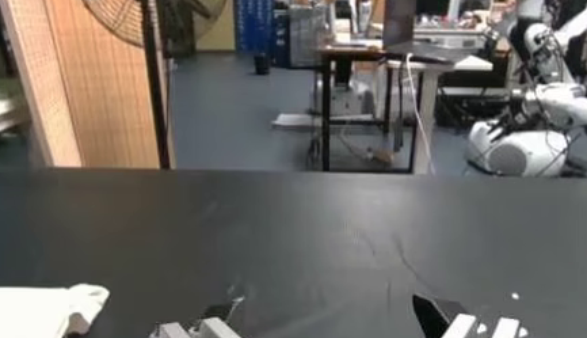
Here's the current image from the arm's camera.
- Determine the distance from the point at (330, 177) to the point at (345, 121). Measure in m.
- 3.05 metres
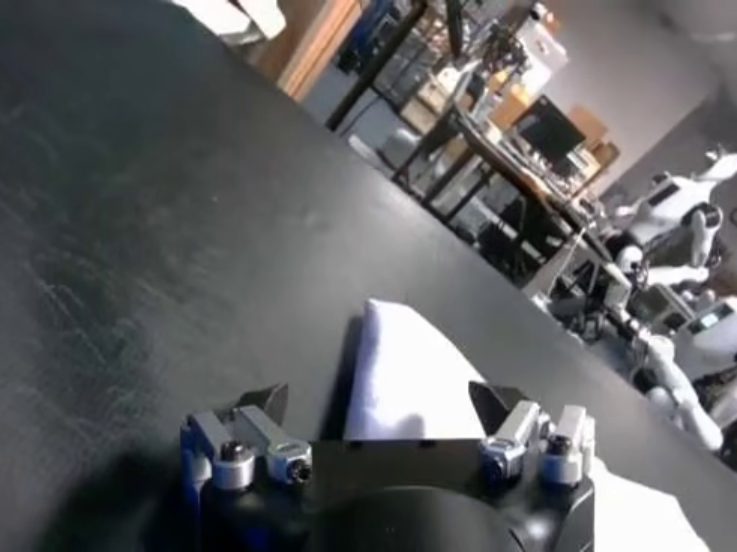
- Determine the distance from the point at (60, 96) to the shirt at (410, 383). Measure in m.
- 0.25 metres
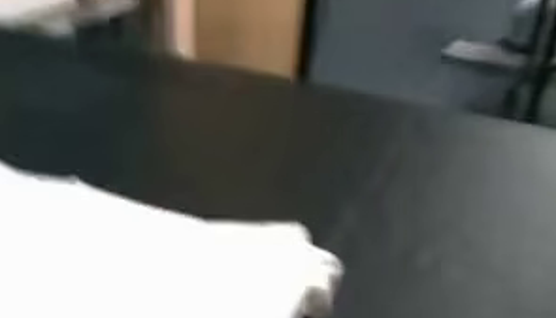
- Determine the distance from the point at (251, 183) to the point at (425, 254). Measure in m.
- 0.14 metres
